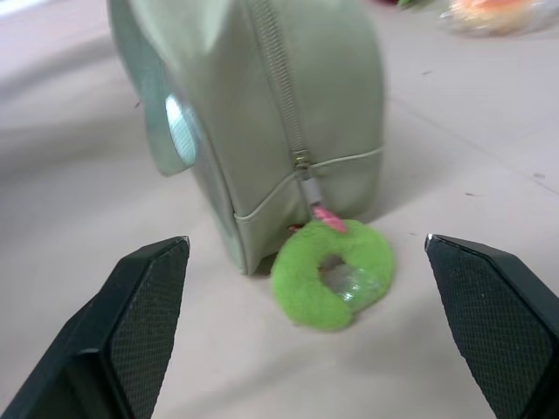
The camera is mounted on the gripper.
Work out how far the pink clasp near (327, 218) is from the camera's viewpoint. Answer in millimeters. Number only.
196

camera to the point at (301, 46) longer than camera to the green plush keychain near (333, 271)?
Nope.

Q: distance between the point at (301, 46) and the pink clasp near (327, 218) (millimeters)? Number only.
91

Is the point at (258, 65) less than 330 mm away from where the picture was taken?
Yep.

What's the camera depth reading for the point at (355, 62) (millimeters)? Number only.
162

